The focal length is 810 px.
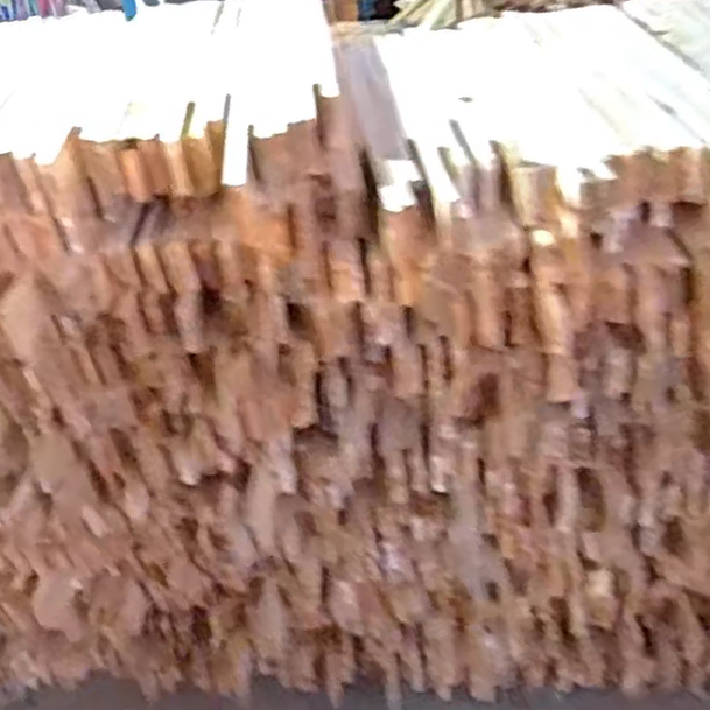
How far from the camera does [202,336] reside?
39.72 inches

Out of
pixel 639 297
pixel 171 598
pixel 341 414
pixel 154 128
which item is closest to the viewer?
pixel 154 128

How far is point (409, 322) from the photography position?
0.951 meters

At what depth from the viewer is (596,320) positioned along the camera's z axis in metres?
0.999

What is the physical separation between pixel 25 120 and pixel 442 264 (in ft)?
1.661

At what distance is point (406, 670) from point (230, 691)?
0.297 m

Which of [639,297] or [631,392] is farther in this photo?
[631,392]

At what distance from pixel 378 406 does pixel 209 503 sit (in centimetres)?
28.5

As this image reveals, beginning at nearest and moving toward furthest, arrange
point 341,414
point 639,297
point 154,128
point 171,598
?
1. point 154,128
2. point 639,297
3. point 341,414
4. point 171,598

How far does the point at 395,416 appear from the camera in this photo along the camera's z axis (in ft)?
3.757

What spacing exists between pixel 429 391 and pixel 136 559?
57.0 cm

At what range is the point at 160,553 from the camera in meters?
1.245

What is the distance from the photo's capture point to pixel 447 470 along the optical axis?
1.139 metres

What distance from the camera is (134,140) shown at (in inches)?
33.56

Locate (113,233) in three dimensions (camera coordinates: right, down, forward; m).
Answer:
(-0.305, -0.152, 0.982)

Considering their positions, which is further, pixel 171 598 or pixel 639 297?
pixel 171 598

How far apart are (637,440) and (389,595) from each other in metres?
0.480

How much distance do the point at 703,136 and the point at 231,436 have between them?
2.115 feet

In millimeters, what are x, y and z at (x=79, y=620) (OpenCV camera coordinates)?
(-444, 422, 1271)

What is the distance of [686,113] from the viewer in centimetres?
95.2

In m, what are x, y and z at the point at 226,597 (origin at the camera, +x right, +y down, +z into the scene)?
(-0.215, 0.391, 1.314)

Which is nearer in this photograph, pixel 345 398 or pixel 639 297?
pixel 639 297

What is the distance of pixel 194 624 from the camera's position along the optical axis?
4.488 ft
